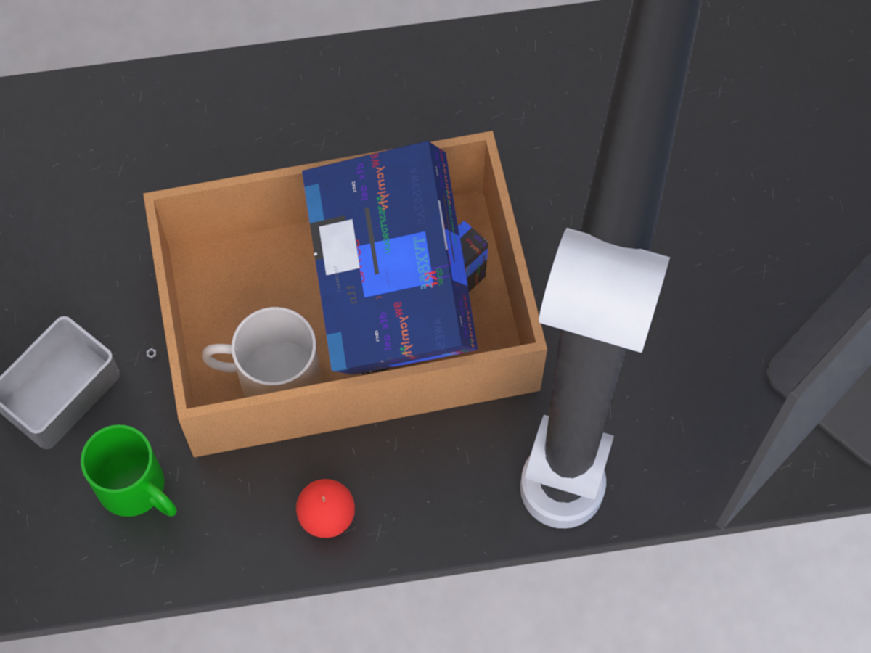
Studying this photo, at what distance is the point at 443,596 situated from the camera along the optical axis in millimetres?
2450

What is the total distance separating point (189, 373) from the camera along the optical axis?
1837 millimetres

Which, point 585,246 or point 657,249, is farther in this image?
point 657,249

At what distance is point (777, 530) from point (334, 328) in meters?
1.040

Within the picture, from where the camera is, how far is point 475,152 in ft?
6.033

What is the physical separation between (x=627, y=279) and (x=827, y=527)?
1.484 meters

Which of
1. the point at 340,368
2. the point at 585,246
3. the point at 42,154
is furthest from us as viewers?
the point at 42,154

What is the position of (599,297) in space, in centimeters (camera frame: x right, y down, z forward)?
(10.9, -1.9, 111.9)

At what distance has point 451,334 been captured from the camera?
1661mm

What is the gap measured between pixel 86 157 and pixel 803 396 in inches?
37.33

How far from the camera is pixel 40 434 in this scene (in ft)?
5.782

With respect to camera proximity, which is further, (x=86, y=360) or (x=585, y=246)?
(x=86, y=360)

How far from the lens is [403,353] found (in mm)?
1675

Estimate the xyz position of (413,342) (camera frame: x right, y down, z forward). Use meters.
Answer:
(-0.022, 0.016, 1.673)

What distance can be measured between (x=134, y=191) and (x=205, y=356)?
259 mm

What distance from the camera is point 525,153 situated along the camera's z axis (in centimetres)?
194.7

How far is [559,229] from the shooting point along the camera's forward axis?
1909mm

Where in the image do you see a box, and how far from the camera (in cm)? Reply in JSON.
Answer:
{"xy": [389, 259], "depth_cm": 168.9}
